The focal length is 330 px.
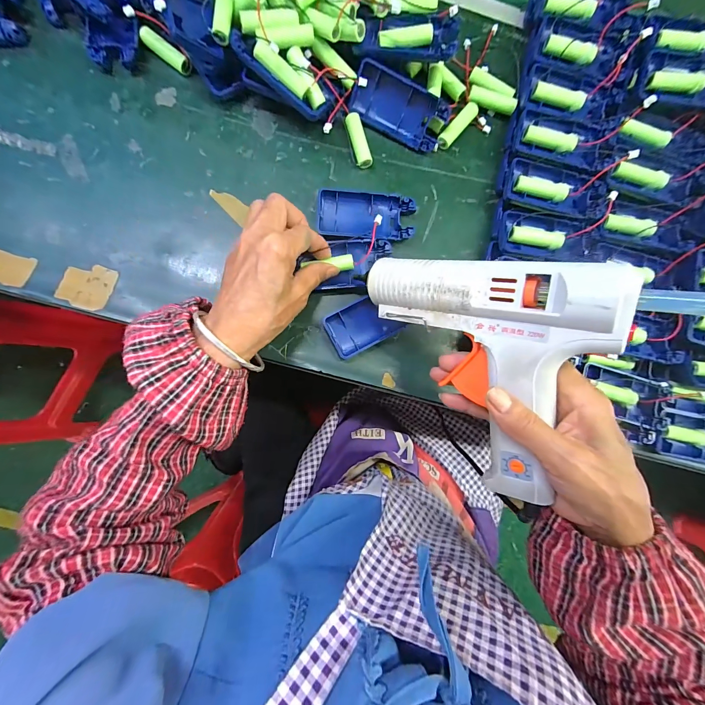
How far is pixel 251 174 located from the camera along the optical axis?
1.047 feet

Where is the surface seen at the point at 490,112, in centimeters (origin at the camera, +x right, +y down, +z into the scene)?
(14.3, -25.0, 34.0)

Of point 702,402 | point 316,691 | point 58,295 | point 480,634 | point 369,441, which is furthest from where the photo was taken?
point 369,441

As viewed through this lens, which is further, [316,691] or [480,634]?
[480,634]

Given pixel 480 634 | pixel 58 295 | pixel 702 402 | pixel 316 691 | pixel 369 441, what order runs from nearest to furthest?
pixel 316 691
pixel 480 634
pixel 58 295
pixel 702 402
pixel 369 441

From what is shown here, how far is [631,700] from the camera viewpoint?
9.07 inches

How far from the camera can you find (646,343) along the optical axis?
0.327 meters

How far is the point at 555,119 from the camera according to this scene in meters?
0.318

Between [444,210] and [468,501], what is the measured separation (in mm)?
397

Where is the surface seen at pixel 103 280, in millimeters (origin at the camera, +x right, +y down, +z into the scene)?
(-229, -66, 300)

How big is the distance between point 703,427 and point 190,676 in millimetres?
488

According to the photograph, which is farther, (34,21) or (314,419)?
(314,419)

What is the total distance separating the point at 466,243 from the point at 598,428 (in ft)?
0.698

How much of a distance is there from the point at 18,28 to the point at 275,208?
304 mm

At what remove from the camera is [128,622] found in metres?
0.196

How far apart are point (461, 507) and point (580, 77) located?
0.520 meters

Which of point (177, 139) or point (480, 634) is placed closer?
point (480, 634)

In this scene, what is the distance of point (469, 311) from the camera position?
0.221m

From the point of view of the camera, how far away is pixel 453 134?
12.92 inches

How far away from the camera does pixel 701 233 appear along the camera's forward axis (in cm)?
31.6

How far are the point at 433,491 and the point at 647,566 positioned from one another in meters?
0.301

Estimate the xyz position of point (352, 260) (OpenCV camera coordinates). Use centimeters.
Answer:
(0.0, -8.7, 30.9)

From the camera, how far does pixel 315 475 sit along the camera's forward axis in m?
0.463
